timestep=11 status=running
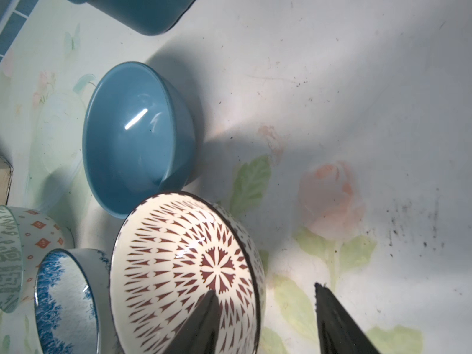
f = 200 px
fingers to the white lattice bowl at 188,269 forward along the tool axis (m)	0.054
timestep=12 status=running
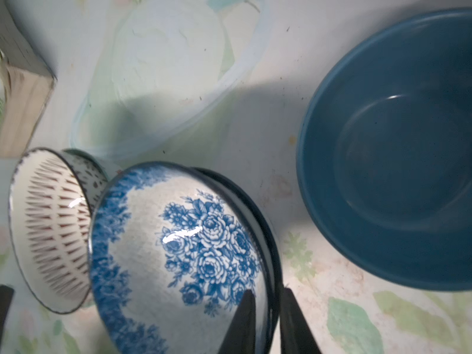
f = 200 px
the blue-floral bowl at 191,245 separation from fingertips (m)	0.067
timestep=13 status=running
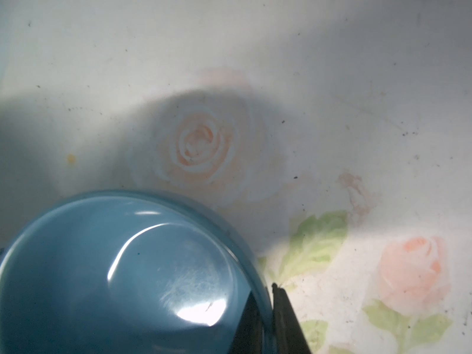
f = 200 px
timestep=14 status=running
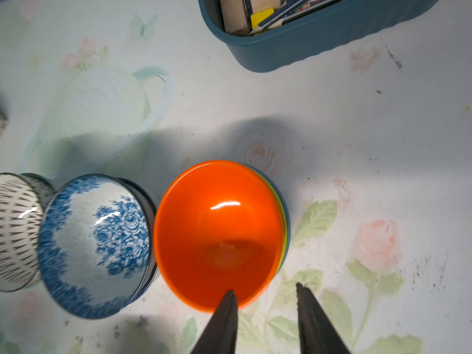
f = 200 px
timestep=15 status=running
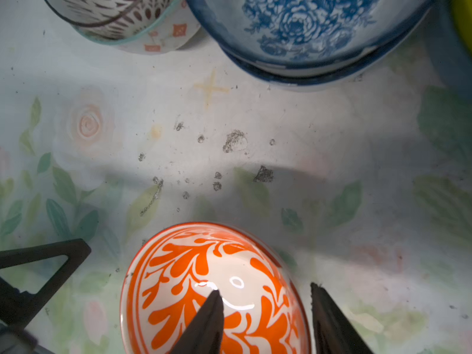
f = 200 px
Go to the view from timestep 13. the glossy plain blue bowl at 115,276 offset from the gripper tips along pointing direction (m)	0.017
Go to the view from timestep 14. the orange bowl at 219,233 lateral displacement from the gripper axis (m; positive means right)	-0.042
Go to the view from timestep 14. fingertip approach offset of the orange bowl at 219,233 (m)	0.090
